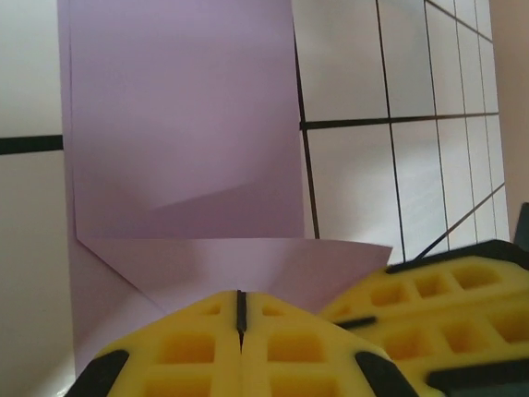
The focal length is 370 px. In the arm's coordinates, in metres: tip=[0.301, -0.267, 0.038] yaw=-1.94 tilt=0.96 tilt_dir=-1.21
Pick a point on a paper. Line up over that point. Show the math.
Paper: pixel (179, 90)
Going straight down, the gripper lands at: (175, 294)
Gap right in the picture ≈ -0.001 m
Gap up in the picture ≈ 0.065 m
Picture right, in the arm's axes = (cos(yaw), sin(yaw)) = (cos(-1.94), sin(-1.94)) = (-0.361, -0.933)
Picture up, in the arm's axes = (-sin(yaw), cos(yaw)) = (0.933, -0.361)
Move = gap right × picture right + gap up × picture up = -0.001 × (-0.361, -0.933) + 0.065 × (0.933, -0.361) = (0.061, -0.023) m
New position = tip + move = (0.301, -0.267) + (0.061, -0.023) = (0.362, -0.290) m
Length of the move = √(0.061² + (-0.023)²) = 0.065 m
Lined up to begin with (within 0.02 m)? 0.065 ≥ 0.02, so no
